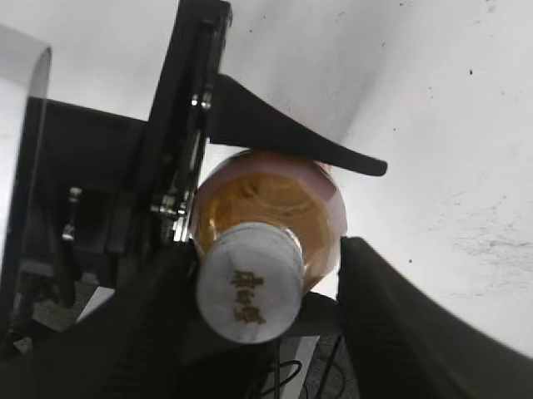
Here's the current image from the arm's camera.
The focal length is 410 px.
> If the photo is trimmed a little at a time from the top, which of the white cap at (251, 276) or the bottle at (269, 214) gets cut off first?
the bottle
> A caption banner slides in from one edge of the photo. From which edge, bottom or top, must it come to cover the white cap at (251, 276) before the bottle at (269, 214)?
bottom
